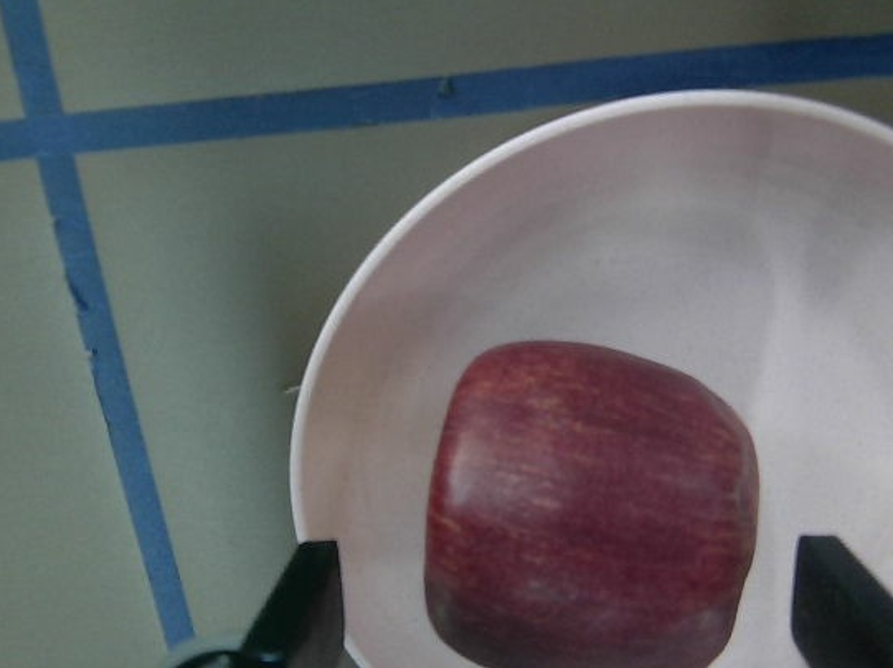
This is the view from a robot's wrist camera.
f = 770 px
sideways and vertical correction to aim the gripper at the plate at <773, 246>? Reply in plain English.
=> Needs 2.1 inches right and 2.5 inches up to point at the plate at <773, 246>.
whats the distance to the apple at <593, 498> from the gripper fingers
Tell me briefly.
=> 0.9 inches, roughly.
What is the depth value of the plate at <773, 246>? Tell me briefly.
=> 7.6 inches or so.
